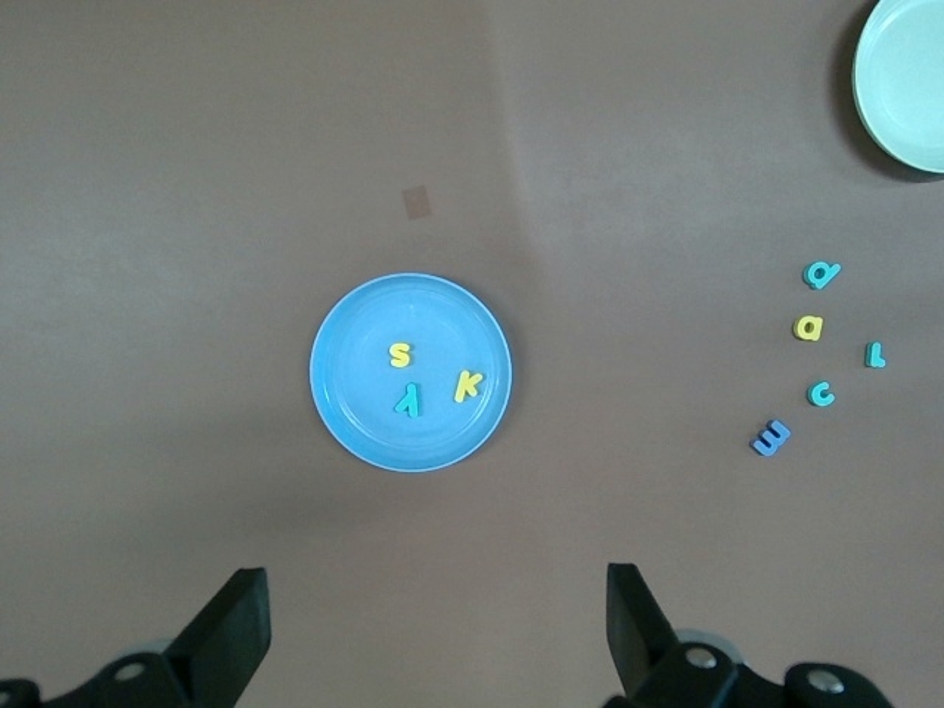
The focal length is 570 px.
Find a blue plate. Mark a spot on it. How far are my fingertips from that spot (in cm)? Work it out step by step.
Where the fingertips would meet: at (440, 576), depth ≈ 16.4 cm
Blue plate: at (394, 413), depth ≈ 58.6 cm
Forward = object depth − fingertip depth = 58.6 − 16.4 = 42.2 cm
Right of the fingertips ≈ -7.4 cm
Down from the fingertips ≈ -0.8 cm
Total distance = √(forward² + right² + down²) = √(42.2² + (-7.4)² + (-0.8)²) = 42.9 cm
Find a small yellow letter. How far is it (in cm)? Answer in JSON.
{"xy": [466, 379], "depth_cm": 58.0}
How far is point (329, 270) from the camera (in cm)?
57.2
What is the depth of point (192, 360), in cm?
58.0
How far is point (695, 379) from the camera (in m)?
0.59
